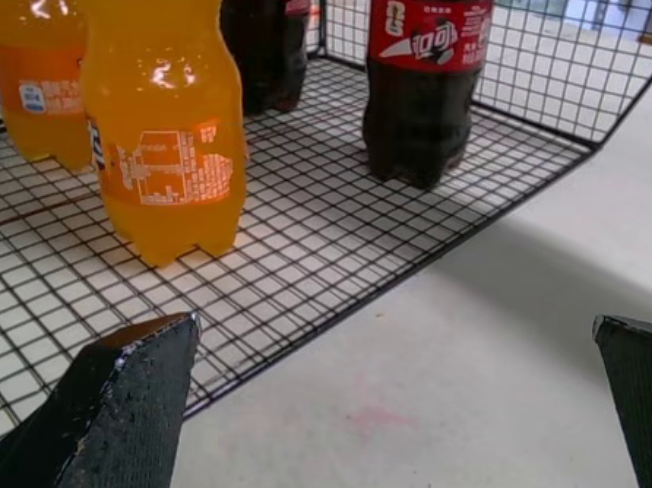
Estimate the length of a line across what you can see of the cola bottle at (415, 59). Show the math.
Actual size ≈ 5.8 cm
Edge pixels: (367, 56), (482, 64)
Apparent size = sqrt((482 - 367)^2 + (64 - 56)^2) = 115 px
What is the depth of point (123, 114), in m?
0.211
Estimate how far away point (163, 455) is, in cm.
8.4
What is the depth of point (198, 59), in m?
0.211
